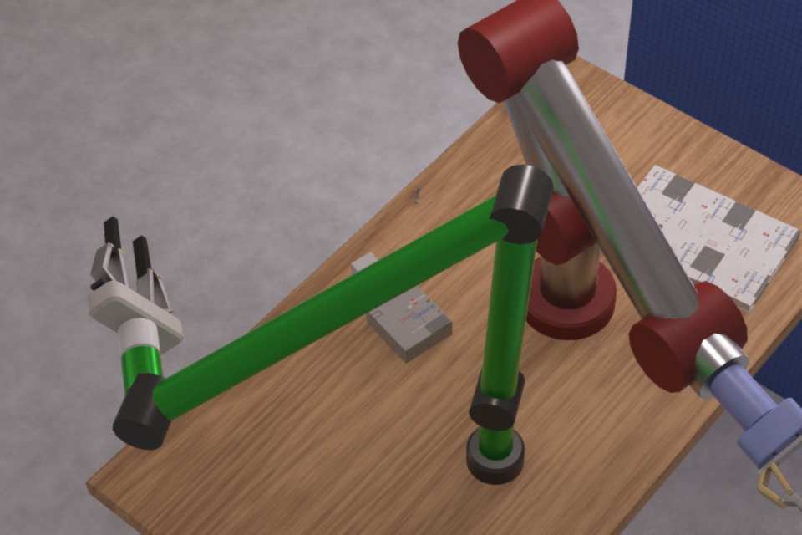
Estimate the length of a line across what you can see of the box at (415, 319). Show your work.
Actual span ≈ 8.1 cm
Opposite edges: (384, 340), (436, 306)
Span in the image = √((436 - 384)² + (340 - 306)²) = 62 px
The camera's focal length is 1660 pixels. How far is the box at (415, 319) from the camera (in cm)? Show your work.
Depth = focal length × actual span / span in the image = 1660 × 8.1 / 62 = 216.9 cm
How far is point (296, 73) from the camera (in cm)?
362.7
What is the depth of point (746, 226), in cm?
223.6
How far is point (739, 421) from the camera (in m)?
1.93
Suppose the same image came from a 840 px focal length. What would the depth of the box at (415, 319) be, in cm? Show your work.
Depth = focal length × actual span / span in the image = 840 × 8.1 / 62 = 109.7 cm
